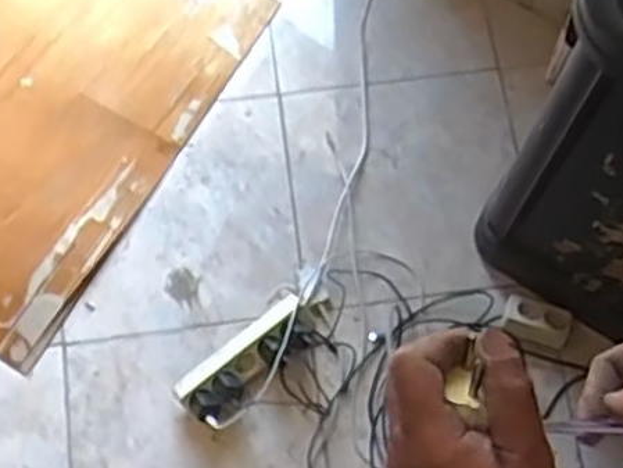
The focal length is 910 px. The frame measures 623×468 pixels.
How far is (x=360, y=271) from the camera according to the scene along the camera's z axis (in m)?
1.554

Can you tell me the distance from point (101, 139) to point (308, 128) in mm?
372

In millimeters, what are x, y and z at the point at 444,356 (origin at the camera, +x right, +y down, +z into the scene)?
(61, 56, 412)

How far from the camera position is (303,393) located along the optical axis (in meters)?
1.451

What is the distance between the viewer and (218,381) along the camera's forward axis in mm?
1443

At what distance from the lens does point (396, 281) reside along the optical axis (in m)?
1.561

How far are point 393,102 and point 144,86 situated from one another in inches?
18.12

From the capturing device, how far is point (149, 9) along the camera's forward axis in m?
1.689

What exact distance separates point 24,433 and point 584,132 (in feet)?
3.310

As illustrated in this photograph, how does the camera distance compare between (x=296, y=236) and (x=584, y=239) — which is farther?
(x=296, y=236)

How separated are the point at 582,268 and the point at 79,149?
889 millimetres

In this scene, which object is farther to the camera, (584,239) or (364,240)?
(364,240)

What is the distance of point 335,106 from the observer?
167.6cm

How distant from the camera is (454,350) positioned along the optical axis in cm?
41.6

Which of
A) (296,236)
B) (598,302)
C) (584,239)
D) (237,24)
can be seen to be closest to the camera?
(584,239)

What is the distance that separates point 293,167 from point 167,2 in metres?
0.396

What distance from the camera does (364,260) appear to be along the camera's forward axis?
1565mm

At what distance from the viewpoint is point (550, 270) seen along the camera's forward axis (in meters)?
1.428

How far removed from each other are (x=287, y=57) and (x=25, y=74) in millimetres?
477

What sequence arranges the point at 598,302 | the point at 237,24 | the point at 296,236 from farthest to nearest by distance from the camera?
1. the point at 237,24
2. the point at 296,236
3. the point at 598,302

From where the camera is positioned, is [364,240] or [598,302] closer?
[598,302]

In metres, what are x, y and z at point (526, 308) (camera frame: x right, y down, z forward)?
(0.355, 0.123, 1.480)

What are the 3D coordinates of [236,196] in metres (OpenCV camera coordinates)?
(-0.131, -0.066, 1.597)
